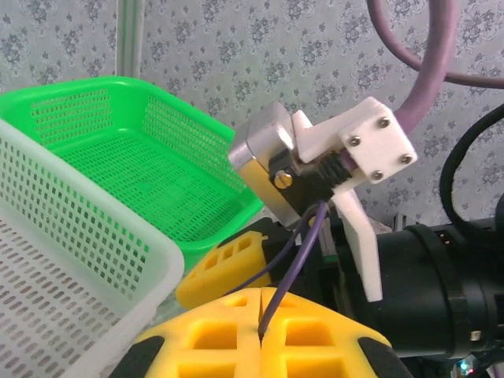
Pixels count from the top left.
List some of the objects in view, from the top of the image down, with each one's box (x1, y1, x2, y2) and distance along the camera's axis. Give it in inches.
1. green plastic basket: [0, 76, 262, 269]; 22.1 in
2. white plastic basket: [0, 120, 183, 378]; 13.7 in

